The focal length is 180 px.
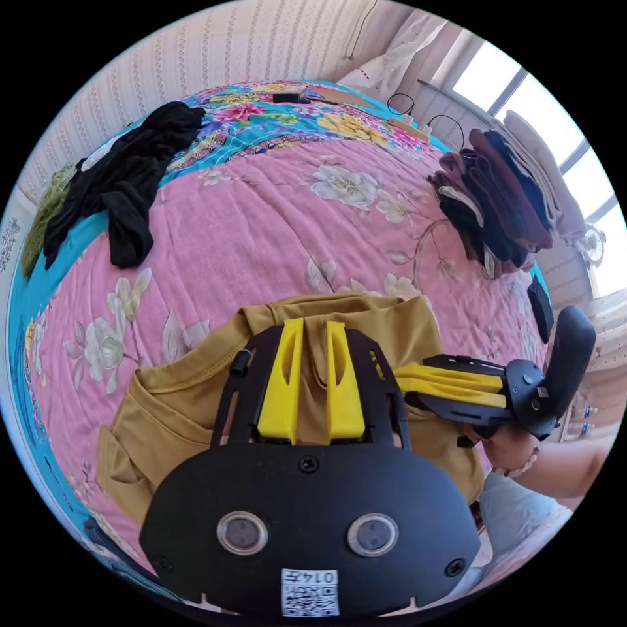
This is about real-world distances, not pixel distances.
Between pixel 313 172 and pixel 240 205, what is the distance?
13.5cm

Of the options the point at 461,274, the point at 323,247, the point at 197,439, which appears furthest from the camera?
the point at 461,274

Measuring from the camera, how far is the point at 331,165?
9.98 inches

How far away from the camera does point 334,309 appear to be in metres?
0.196

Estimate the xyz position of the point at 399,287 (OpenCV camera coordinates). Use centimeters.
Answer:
(10.7, -4.2, 22.2)

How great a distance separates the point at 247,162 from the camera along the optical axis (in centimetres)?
23.5

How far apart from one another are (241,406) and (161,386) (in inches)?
6.17

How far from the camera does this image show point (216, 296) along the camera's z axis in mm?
175

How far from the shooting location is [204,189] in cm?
20.3

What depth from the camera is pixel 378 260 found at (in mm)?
222

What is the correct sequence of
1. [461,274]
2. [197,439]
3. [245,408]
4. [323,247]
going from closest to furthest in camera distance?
[245,408]
[197,439]
[323,247]
[461,274]

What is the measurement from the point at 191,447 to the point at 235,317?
0.145 metres

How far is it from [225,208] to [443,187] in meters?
0.431

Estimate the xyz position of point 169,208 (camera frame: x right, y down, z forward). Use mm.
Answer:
(-212, -160, 184)

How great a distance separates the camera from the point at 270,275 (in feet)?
0.625

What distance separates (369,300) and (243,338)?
0.140m

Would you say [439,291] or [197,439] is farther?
[439,291]

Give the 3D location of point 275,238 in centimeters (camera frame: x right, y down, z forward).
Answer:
(-4.7, -9.4, 19.9)

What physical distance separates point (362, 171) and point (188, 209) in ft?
0.968

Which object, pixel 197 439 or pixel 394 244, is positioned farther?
pixel 394 244

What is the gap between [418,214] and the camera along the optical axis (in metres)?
0.261

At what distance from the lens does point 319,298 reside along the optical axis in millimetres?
192

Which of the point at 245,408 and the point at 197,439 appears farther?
the point at 197,439
